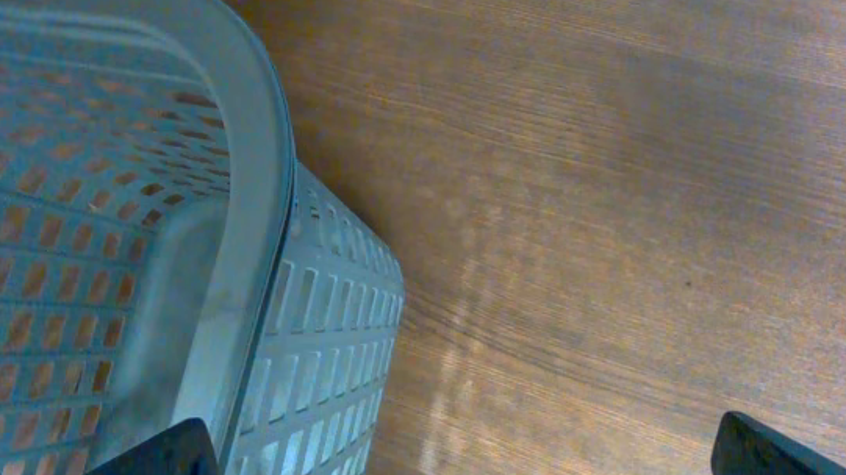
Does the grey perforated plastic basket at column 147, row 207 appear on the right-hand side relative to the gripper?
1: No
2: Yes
1: No
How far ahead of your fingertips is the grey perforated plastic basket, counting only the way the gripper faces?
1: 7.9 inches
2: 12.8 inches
2: 12.8 inches
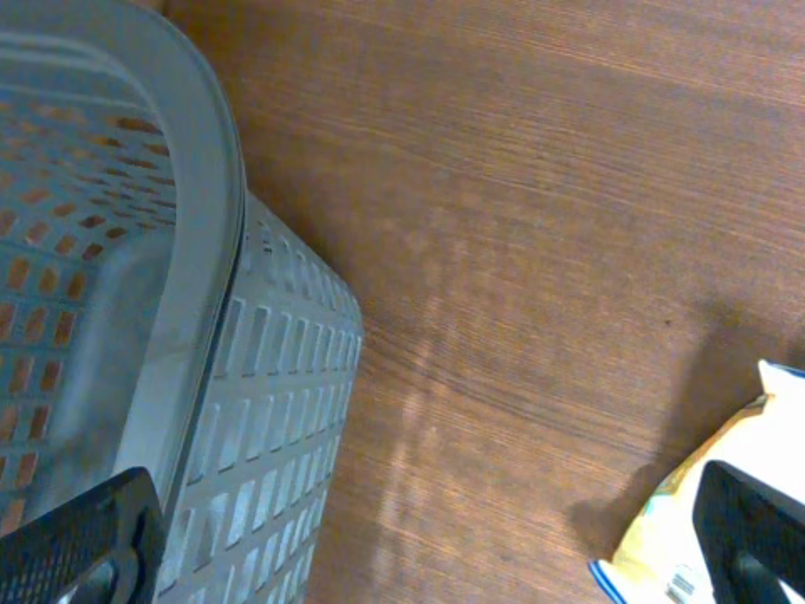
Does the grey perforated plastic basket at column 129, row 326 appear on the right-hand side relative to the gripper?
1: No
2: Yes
1: No
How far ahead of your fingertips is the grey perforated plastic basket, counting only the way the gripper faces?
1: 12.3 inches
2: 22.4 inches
1: 12.3 inches
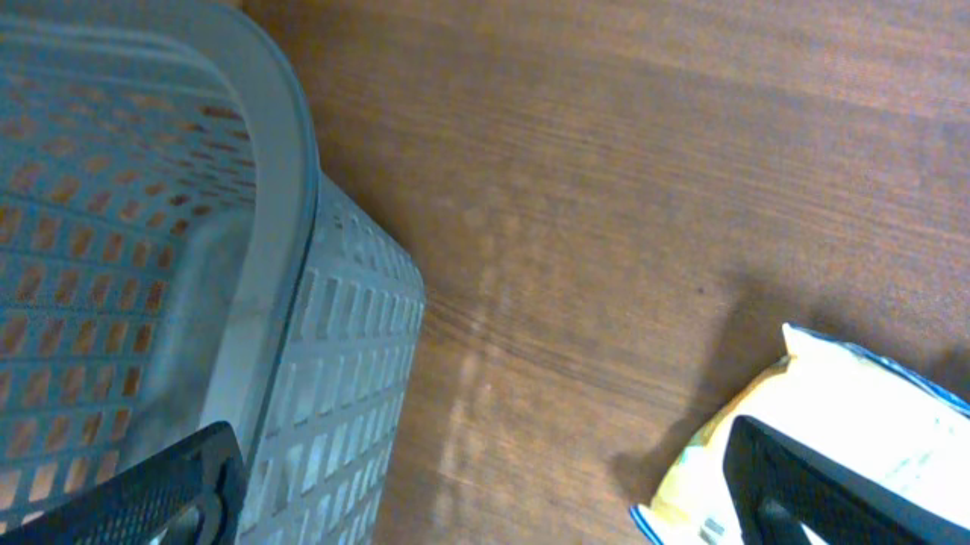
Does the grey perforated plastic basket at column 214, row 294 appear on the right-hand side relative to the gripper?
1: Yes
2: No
2: No
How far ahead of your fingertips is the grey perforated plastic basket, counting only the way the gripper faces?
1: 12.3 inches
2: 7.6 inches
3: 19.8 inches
1: 12.3 inches
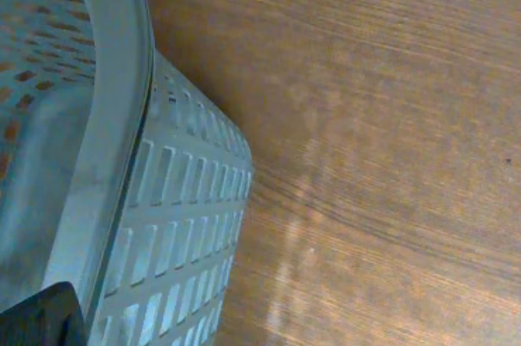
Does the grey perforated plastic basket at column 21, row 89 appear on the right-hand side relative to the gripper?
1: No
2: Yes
1: No
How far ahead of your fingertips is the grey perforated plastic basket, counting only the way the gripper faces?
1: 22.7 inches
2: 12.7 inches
2: 12.7 inches
